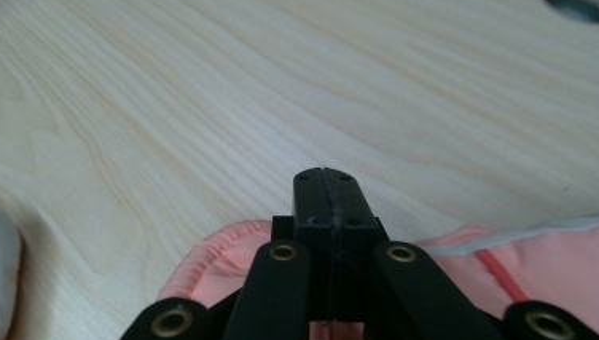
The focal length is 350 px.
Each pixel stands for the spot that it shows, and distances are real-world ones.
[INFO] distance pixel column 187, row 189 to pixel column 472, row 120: 14.3 cm
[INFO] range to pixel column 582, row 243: 11.8 cm
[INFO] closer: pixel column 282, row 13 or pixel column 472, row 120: Pixel column 472, row 120
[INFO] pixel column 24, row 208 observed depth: 16.5 cm
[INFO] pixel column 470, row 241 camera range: 12.7 cm
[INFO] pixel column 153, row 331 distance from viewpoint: 5.5 cm
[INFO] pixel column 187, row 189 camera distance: 16.5 cm
